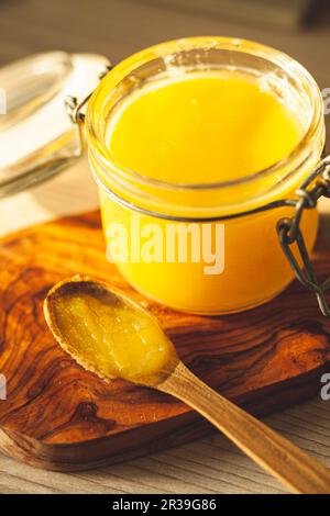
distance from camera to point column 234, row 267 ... 50.9 centimetres
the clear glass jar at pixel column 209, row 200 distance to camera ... 48.6 centimetres
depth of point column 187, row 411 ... 49.7 centimetres
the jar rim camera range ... 53.9 centimetres
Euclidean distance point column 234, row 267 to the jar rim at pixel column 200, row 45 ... 9.8 centimetres
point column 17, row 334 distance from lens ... 53.2 centimetres
